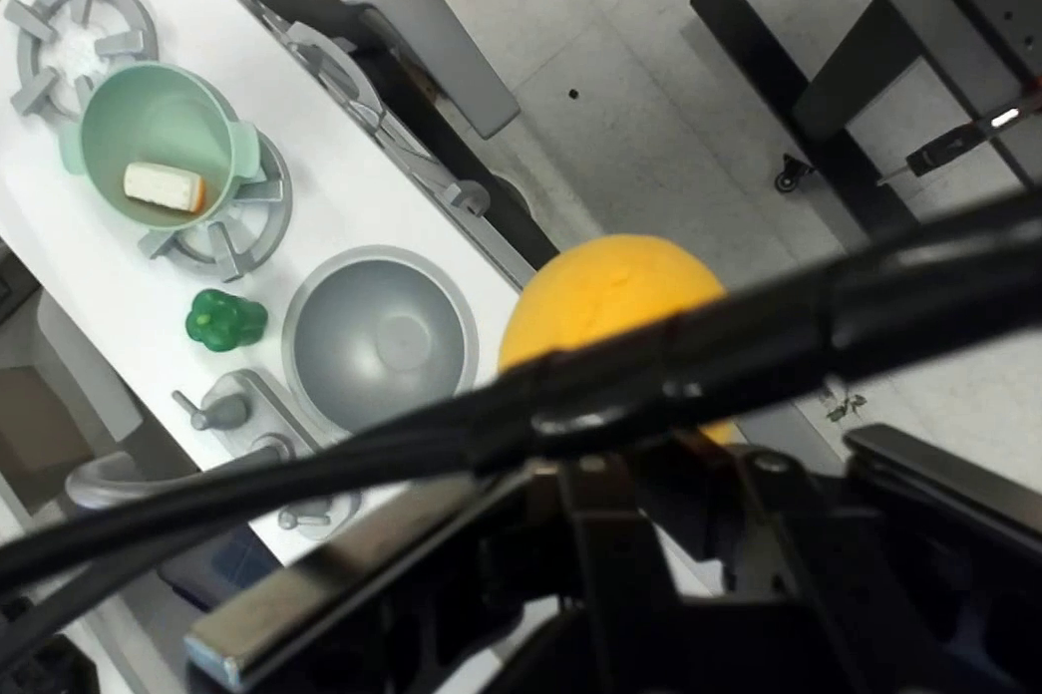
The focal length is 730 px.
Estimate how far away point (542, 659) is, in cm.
8.6
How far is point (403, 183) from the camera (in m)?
0.563
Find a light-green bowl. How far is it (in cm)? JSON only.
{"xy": [157, 118], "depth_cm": 54.4}
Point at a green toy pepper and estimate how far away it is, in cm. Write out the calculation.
Pixel: (227, 320)
Opposite edges: (189, 312), (261, 335)
Size in the image = √((261 - 189)² + (335 - 312)²) = 76 px
Physical size ≈ 5.5 cm
Distance from the camera = focal length × physical size / size in the image = 730 × 5.5 / 76 = 52.8 cm
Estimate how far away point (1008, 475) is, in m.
1.319
